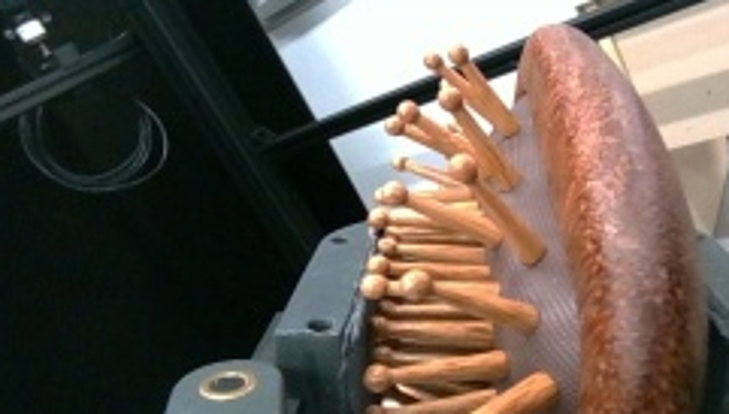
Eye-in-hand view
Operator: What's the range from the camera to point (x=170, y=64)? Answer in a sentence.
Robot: The range from the camera to point (x=170, y=64) is 1.412 m.
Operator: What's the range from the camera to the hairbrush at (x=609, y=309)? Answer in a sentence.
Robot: The range from the camera to the hairbrush at (x=609, y=309) is 0.062 m.
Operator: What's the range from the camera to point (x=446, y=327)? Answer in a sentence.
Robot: The range from the camera to point (x=446, y=327) is 0.086 m.
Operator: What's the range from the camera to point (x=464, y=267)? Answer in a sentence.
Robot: The range from the camera to point (x=464, y=267) is 0.093 m.
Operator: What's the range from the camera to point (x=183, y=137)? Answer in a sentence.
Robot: The range from the camera to point (x=183, y=137) is 1.480 m.
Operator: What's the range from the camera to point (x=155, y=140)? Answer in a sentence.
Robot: The range from the camera to point (x=155, y=140) is 1.453 m.
